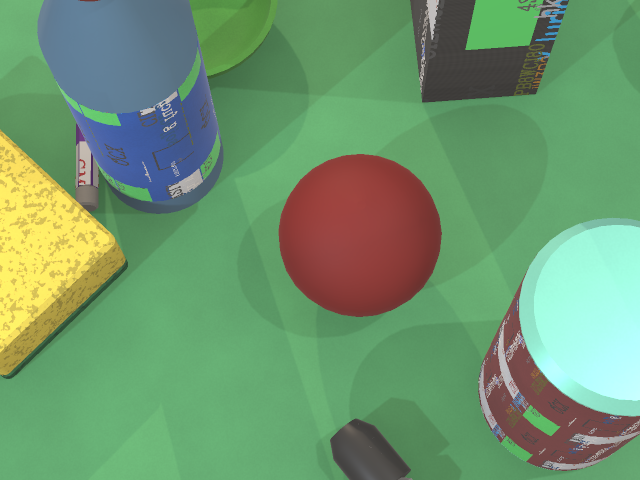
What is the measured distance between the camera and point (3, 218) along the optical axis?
46.6cm

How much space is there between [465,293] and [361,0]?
0.503 feet

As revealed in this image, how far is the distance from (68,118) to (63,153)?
0.70 inches

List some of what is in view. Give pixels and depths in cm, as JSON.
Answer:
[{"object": "ball", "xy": [360, 235], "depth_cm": 42.8}]

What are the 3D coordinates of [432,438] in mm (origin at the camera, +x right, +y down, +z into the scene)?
(47, 82, 465)

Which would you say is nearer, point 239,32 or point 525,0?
point 525,0

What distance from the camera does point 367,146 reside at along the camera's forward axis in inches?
20.13

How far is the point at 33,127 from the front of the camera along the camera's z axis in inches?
20.37

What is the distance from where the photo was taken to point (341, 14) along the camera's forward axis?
535 mm

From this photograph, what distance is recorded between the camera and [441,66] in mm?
486

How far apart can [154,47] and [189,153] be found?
7.9cm

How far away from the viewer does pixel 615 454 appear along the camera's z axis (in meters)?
0.462

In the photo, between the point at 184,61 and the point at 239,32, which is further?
the point at 239,32

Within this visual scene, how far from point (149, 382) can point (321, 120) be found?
0.467 feet

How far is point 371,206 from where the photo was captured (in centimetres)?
43.0

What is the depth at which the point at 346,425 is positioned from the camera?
0.449 metres

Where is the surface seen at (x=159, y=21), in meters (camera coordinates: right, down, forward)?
(-0.055, -0.075, 0.384)

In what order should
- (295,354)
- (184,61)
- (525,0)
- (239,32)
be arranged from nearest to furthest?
(184,61)
(525,0)
(295,354)
(239,32)
